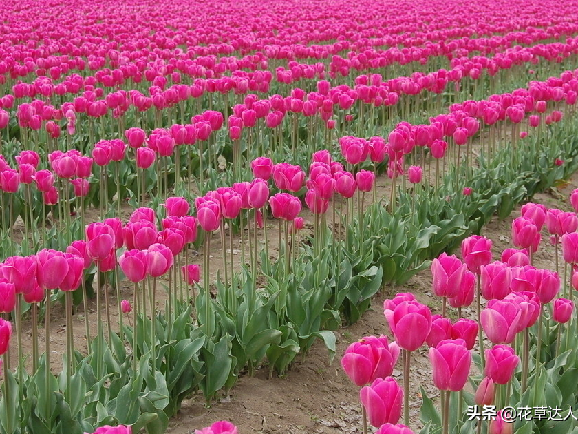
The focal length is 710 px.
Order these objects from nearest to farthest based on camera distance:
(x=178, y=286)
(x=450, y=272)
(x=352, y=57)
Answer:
(x=450, y=272) → (x=178, y=286) → (x=352, y=57)

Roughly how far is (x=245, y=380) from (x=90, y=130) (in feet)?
12.5

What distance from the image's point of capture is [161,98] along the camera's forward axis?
6.52 metres

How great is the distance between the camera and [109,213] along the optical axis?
18.4 feet

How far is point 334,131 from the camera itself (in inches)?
337

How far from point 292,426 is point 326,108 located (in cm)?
368

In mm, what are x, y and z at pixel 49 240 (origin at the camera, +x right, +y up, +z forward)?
(-1546, -153, 4605)

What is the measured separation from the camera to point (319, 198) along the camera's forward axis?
3.69 metres

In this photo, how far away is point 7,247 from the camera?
454cm

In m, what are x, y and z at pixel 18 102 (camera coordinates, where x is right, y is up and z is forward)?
(-3.53, 1.49, 9.30)

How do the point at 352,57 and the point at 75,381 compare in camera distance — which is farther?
the point at 352,57

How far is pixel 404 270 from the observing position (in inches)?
187

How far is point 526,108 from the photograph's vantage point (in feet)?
21.7

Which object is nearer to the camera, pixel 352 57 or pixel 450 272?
pixel 450 272

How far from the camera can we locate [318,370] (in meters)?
3.86

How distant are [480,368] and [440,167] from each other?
193 inches

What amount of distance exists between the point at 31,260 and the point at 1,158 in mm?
1777

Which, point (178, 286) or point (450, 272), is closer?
point (450, 272)

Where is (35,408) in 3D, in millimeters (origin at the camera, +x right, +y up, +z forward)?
(-948, -714, 2664)

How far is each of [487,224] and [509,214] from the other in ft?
1.00

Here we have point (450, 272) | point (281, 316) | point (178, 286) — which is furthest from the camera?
point (178, 286)

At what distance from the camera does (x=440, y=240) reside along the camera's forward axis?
5274 millimetres

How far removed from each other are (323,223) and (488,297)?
1.85m
